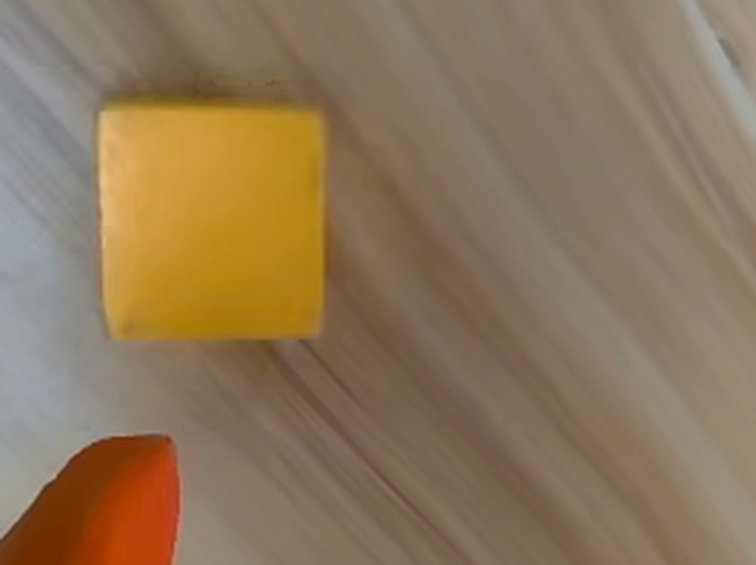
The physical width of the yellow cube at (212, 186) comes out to 38 millimetres.
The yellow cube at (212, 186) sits 193 millimetres from the camera.
